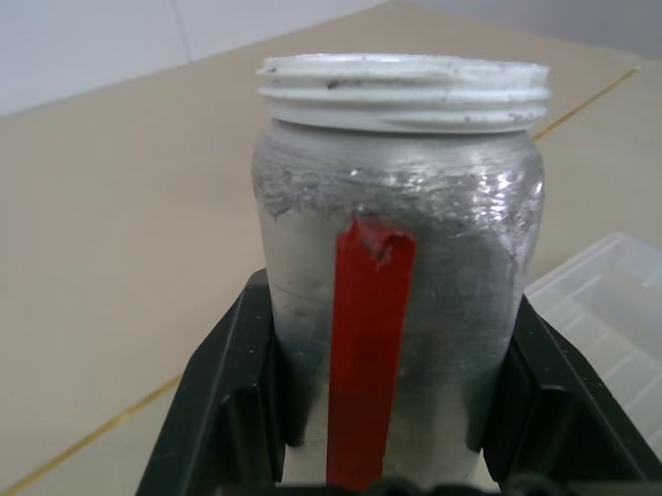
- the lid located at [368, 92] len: 1.7 inches
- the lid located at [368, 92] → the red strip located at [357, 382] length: 1.6 inches
